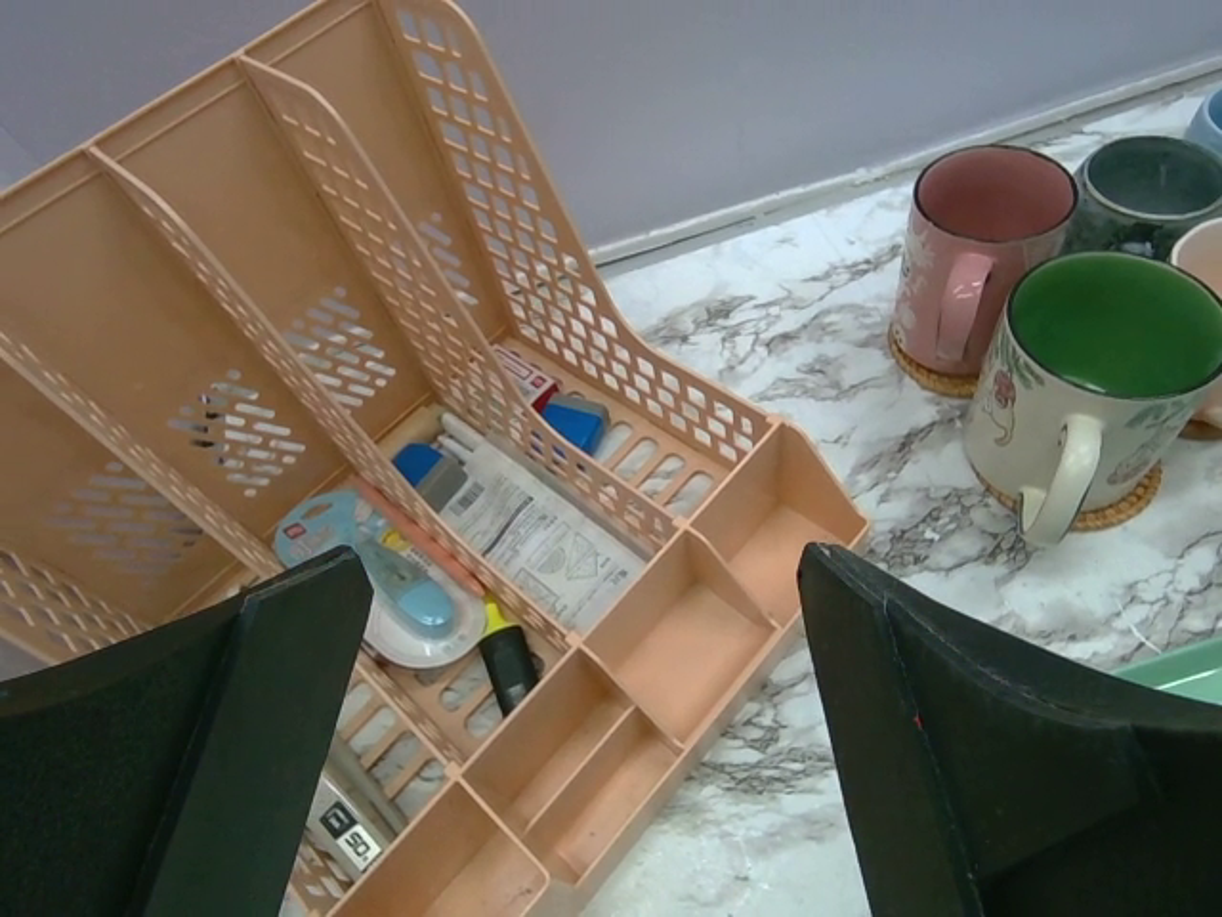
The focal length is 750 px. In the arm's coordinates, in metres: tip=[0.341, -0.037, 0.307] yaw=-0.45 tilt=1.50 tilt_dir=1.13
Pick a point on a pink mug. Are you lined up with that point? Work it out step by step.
Pink mug: pixel (990, 205)
Spot straight below the gripper: (701, 833)
Offset right in the image ≈ 0.210 m
Offset up in the image ≈ 0.320 m
Image right, in the arm's axes = (cos(yaw), sin(yaw)) = (cos(-0.45), sin(-0.45)) = (0.900, -0.435)
Image up, in the arm's axes = (-sin(yaw), cos(yaw)) = (0.435, 0.900)
Move = offset right × image right + offset up × image up = 0.210 × (0.900, -0.435) + 0.320 × (0.435, 0.900) = (0.328, 0.197) m
New position = tip + move = (0.341, -0.037) + (0.328, 0.197) = (0.669, 0.160) m
Length of the move = √(0.328² + 0.197²) = 0.383 m
Lined up (within 0.02 m)? 0.383 ≥ 0.02, so no
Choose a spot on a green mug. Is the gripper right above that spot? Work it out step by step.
Green mug: pixel (1104, 352)
Spot straight below the gripper: (701, 833)
Offset right in the image ≈ 0.241 m
Offset up in the image ≈ 0.211 m
Image right, in the arm's axes = (cos(yaw), sin(yaw)) = (cos(-0.45), sin(-0.45)) = (0.900, -0.435)
Image up, in the arm's axes = (-sin(yaw), cos(yaw)) = (0.435, 0.900)
Move = offset right × image right + offset up × image up = 0.241 × (0.900, -0.435) + 0.211 × (0.435, 0.900) = (0.309, 0.085) m
New position = tip + move = (0.341, -0.037) + (0.309, 0.085) = (0.650, 0.048) m
Length of the move = √(0.309² + 0.085²) = 0.320 m
Lined up (within 0.02 m)? 0.320 ≥ 0.02, so no
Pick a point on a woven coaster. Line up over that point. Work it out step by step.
Woven coaster: pixel (957, 386)
Spot straight below the gripper: (701, 833)
Offset right in the image ≈ 0.192 m
Offset up in the image ≈ 0.262 m
Image right, in the arm's axes = (cos(yaw), sin(yaw)) = (cos(-0.45), sin(-0.45)) = (0.900, -0.435)
Image up, in the arm's axes = (-sin(yaw), cos(yaw)) = (0.435, 0.900)
Move = offset right × image right + offset up × image up = 0.192 × (0.900, -0.435) + 0.262 × (0.435, 0.900) = (0.287, 0.152) m
New position = tip + move = (0.341, -0.037) + (0.287, 0.152) = (0.628, 0.115) m
Length of the move = √(0.287² + 0.152²) = 0.325 m
Lined up before moving (within 0.02 m)? 0.325 ≥ 0.02, so no
